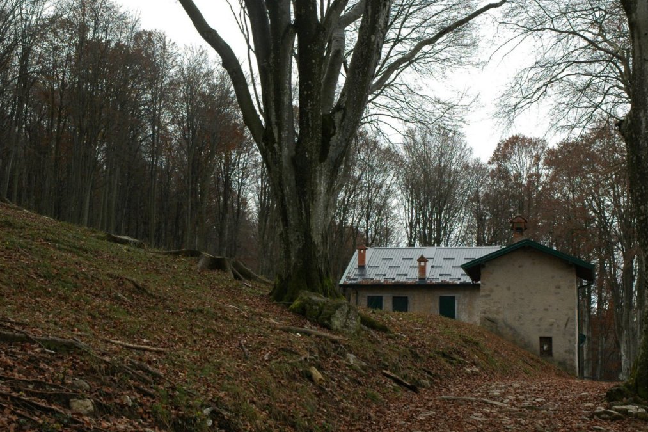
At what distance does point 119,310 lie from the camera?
29.1ft

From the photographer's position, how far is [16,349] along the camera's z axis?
584 centimetres

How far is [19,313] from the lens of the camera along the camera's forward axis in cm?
717

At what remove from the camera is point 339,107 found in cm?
1301

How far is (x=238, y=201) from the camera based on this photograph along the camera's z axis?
4085cm

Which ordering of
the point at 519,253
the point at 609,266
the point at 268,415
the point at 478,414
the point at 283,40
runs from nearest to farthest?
the point at 268,415 < the point at 478,414 < the point at 283,40 < the point at 519,253 < the point at 609,266

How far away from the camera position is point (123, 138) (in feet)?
111

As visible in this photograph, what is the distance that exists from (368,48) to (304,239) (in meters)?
3.89

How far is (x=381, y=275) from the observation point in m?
35.0

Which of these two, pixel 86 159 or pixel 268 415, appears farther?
pixel 86 159

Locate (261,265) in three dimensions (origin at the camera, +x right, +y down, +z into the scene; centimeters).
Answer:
(-356, 286, 3791)

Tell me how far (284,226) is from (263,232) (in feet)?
90.4

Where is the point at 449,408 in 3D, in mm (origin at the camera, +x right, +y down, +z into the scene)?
(1877, 2872, 9852)

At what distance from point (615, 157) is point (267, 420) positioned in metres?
23.9

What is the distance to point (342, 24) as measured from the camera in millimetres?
14169

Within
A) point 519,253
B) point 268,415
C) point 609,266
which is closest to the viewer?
point 268,415

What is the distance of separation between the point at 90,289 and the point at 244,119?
208 inches

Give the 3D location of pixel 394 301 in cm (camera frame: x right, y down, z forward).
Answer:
(367, 447, 3436)

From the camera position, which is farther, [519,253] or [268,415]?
[519,253]

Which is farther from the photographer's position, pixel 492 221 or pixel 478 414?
pixel 492 221

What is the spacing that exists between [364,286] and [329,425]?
26.7 metres

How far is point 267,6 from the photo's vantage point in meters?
12.7

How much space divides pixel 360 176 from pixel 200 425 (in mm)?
36838
